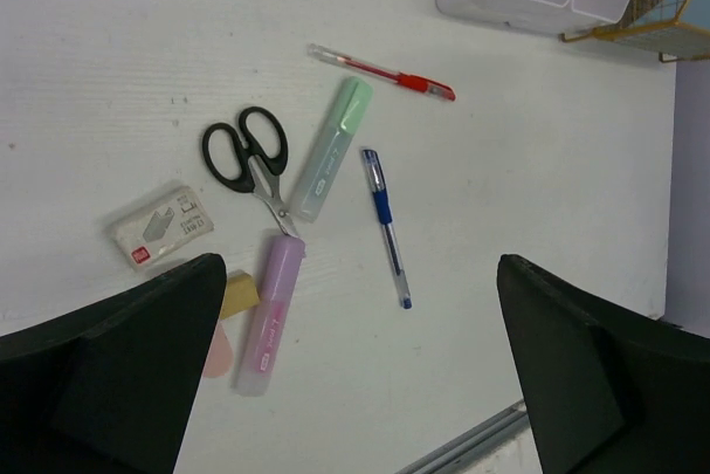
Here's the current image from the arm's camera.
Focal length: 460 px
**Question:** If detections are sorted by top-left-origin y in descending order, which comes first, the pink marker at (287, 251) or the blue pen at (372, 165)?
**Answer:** the pink marker

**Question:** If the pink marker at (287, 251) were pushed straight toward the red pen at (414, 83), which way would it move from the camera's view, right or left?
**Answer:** right

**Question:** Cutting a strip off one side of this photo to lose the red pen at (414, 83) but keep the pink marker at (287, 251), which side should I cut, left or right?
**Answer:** right

